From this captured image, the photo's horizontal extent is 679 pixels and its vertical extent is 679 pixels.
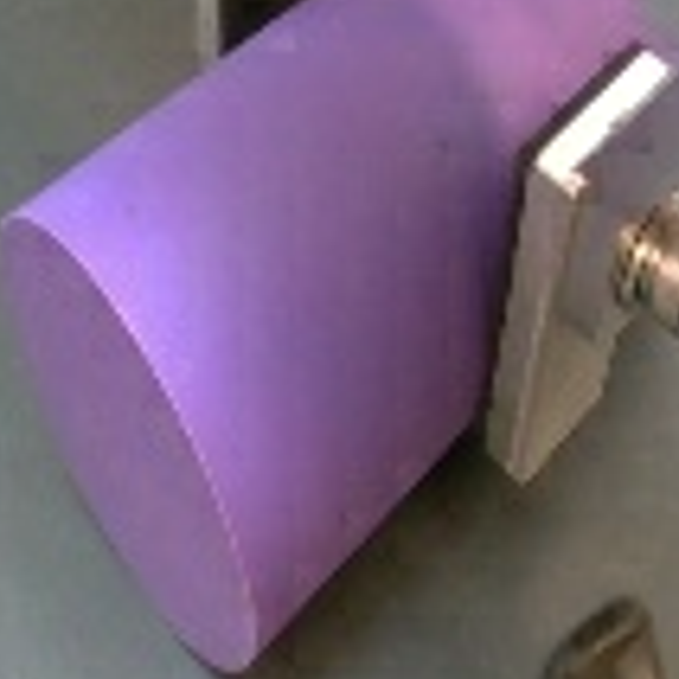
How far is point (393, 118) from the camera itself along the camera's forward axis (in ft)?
0.428

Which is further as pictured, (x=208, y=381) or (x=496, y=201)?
(x=496, y=201)

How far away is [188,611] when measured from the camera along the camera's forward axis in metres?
0.136

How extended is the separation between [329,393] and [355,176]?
0.068ft

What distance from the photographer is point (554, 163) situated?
11.8 centimetres

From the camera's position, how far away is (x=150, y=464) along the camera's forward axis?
124 mm

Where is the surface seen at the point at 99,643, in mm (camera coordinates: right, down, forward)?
(-33, 32, 136)

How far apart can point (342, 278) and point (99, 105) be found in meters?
0.094

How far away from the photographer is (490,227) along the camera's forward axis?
13.5 centimetres

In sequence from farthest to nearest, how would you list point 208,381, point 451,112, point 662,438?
point 662,438 → point 451,112 → point 208,381

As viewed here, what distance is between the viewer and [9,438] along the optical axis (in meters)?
0.155

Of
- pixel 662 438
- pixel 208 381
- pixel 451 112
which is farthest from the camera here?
pixel 662 438

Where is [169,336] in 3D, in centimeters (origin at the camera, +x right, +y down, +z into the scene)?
(-1.9, 0.0, 11.3)

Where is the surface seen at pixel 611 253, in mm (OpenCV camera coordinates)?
(31, -7, 116)

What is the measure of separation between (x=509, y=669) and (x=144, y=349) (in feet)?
0.196

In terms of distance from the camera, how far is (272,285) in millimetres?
118

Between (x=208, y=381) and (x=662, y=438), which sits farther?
(x=662, y=438)

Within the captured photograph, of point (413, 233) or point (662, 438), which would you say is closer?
point (413, 233)

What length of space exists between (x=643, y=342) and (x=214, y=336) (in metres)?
0.082

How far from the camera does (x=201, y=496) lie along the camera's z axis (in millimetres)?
115

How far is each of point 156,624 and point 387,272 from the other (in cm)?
4.9

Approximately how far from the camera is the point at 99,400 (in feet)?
0.425

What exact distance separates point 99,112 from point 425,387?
0.096m
